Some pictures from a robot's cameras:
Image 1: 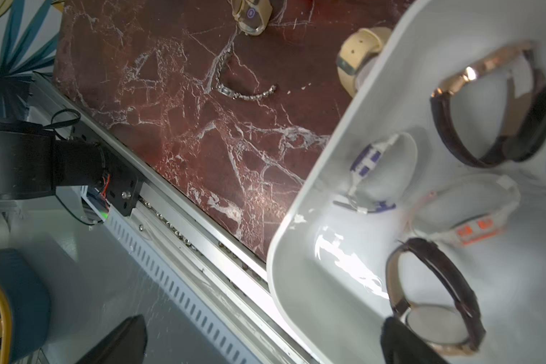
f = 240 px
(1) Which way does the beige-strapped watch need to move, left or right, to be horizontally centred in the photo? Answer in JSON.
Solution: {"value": "left"}
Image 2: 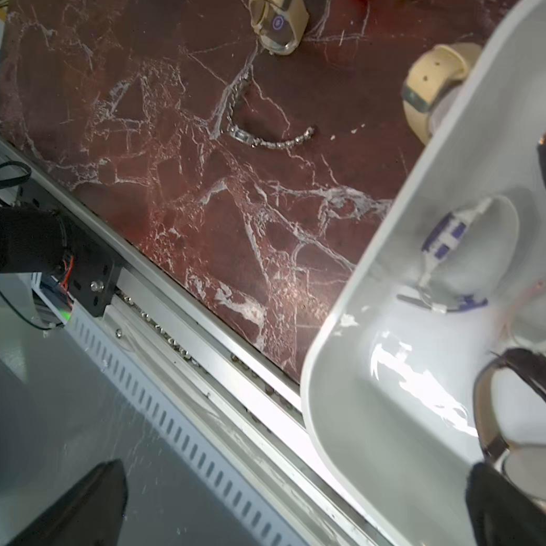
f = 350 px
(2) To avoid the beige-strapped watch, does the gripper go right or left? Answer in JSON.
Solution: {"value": "left"}
